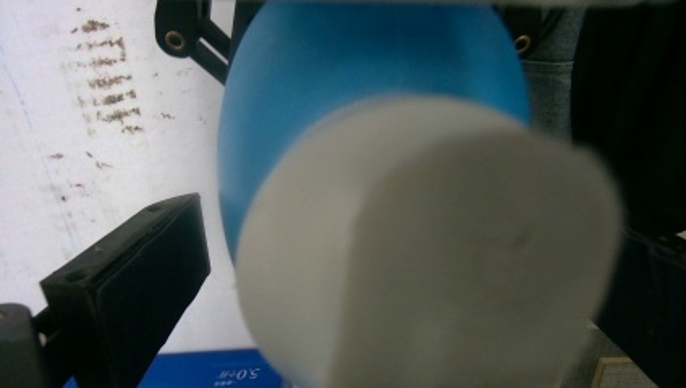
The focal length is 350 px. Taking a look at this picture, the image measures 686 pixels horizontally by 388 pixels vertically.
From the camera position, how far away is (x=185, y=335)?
299mm

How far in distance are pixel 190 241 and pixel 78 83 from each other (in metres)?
0.220

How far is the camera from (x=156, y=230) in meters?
0.072

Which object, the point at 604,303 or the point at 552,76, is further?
the point at 552,76

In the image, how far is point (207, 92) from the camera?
23.7 cm

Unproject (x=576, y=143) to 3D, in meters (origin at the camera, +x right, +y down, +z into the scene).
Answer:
(0.241, -0.053, 0.361)

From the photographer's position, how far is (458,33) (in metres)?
0.079

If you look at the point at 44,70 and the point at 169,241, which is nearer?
the point at 169,241

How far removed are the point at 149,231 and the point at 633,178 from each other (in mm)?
407

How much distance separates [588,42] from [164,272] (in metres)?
0.388

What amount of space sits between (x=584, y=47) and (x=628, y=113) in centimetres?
7.2

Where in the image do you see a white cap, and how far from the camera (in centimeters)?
(429, 259), 6.5 centimeters

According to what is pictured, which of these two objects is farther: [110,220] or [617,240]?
[110,220]

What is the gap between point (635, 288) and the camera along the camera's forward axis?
70 mm

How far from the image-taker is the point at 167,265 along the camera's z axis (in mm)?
75

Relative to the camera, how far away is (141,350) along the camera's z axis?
67 mm

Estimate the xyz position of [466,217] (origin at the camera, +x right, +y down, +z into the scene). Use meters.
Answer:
(0.023, 0.004, 0.067)

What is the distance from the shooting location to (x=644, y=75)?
11.58 inches
